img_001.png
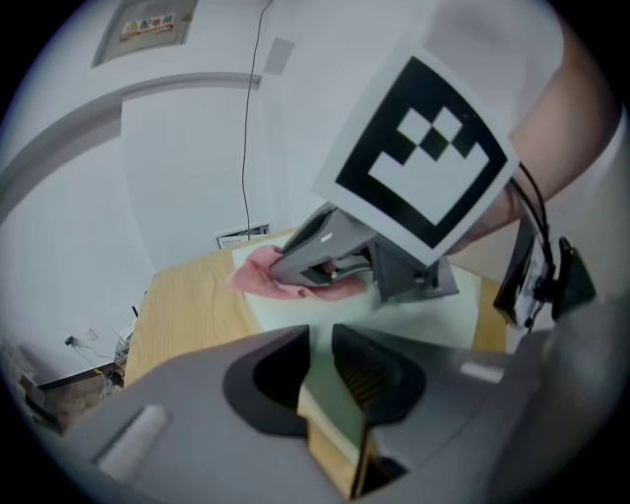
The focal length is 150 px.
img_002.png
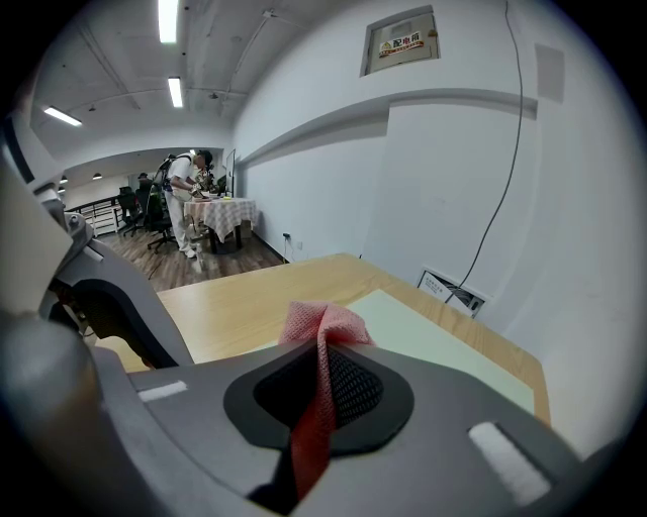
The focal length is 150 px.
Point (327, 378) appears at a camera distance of 9 cm.
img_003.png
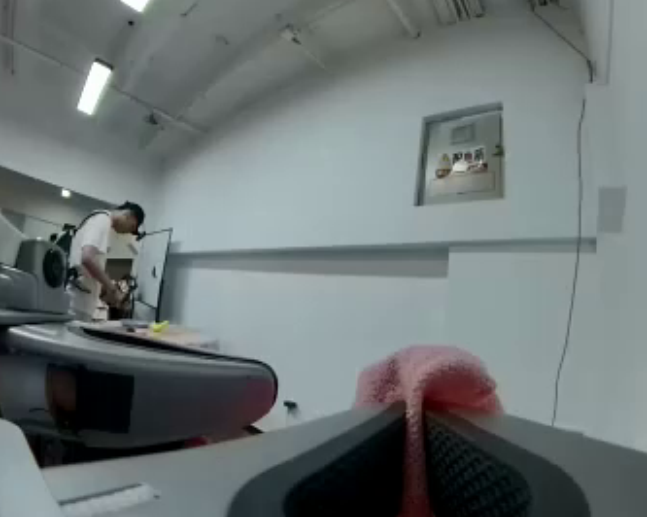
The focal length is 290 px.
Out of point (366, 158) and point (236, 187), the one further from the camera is point (236, 187).
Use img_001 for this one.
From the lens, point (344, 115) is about 36 cm away.
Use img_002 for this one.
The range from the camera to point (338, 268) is 38 cm.
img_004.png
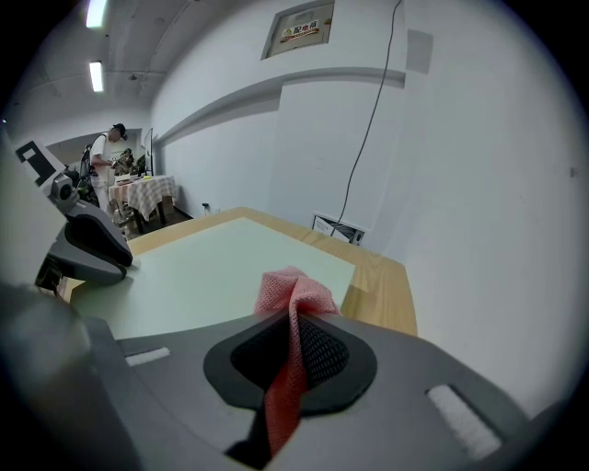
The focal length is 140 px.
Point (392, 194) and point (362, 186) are 15 cm apart.
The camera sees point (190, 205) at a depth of 182 cm.
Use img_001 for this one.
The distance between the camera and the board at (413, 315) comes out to 12 cm.
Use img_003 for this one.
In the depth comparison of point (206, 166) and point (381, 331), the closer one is point (381, 331).
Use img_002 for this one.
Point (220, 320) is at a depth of 19 cm.
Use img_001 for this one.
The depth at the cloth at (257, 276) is 14 cm.
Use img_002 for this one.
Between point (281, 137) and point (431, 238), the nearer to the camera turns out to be point (431, 238).
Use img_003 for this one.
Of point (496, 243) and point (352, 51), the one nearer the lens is point (496, 243).
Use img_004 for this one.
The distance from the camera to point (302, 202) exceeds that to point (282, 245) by 58 cm.
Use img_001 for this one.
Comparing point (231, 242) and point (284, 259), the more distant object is point (231, 242).
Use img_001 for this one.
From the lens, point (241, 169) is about 61 cm away.
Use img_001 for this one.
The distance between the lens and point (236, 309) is 20 cm.
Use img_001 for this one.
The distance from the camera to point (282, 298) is 15 cm.
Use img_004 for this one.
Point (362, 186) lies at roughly 59 cm from the camera.
